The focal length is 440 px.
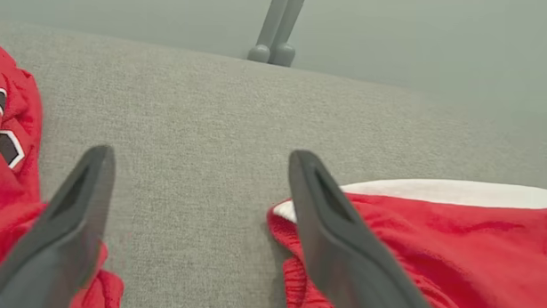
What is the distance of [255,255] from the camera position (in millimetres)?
260

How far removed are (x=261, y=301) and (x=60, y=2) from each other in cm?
60.5

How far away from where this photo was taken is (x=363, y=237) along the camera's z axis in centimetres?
8.3

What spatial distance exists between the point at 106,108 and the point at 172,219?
11.2 cm

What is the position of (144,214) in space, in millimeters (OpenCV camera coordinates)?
(-76, 36, 251)

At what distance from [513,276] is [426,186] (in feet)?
0.25

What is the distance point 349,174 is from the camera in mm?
352

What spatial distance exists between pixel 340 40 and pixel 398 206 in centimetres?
58.7

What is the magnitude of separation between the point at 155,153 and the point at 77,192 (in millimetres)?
211

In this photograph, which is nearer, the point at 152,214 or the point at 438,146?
the point at 152,214

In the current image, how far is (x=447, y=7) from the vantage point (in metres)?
0.86

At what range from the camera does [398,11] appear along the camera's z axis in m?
0.84

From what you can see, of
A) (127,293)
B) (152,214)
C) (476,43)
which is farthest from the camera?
(476,43)

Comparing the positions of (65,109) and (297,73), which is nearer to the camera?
(65,109)

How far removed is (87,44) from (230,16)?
391 mm

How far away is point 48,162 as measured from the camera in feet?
0.83

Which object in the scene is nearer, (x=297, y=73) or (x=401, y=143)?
(x=401, y=143)

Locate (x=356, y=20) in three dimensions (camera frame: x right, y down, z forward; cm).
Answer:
(14.9, -24.4, 82.6)

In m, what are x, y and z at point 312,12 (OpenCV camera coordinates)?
(0.069, -0.254, 0.790)

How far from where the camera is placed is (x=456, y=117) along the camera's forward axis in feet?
1.68

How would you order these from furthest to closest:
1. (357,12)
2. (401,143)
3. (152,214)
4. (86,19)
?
(357,12) → (86,19) → (401,143) → (152,214)

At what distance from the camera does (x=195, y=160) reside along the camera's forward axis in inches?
11.83

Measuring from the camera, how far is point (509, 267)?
0.32 meters
